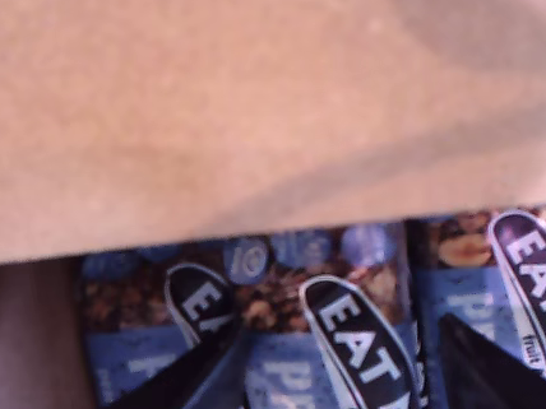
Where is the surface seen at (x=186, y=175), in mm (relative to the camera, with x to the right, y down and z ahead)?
(-10, -3, 67)

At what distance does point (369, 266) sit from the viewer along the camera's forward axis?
0.126 metres

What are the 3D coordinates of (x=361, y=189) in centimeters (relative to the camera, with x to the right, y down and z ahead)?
(1.0, -0.2, 6.6)

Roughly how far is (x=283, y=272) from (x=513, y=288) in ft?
0.191

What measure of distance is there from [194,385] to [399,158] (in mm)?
58

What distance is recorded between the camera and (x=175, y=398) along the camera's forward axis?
0.312 ft

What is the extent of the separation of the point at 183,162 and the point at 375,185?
0.022 m

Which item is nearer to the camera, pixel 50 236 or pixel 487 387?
pixel 50 236

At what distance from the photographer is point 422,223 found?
142 mm

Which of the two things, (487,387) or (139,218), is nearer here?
(139,218)

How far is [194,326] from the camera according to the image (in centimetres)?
13.5

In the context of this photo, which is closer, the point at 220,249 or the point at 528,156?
the point at 528,156

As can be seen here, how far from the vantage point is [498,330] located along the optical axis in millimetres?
142

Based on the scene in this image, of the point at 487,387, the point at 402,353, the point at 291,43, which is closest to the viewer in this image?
the point at 291,43

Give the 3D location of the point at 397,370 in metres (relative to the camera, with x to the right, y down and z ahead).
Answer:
(0.029, 0.038, 0.131)

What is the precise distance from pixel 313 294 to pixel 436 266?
3.6 cm

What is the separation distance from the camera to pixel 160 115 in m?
0.063

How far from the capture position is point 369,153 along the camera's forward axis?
63 mm

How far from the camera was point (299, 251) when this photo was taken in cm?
12.7

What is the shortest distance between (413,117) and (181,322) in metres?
0.091

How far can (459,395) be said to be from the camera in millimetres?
112

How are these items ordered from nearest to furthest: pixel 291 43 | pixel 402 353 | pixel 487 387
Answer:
1. pixel 291 43
2. pixel 487 387
3. pixel 402 353
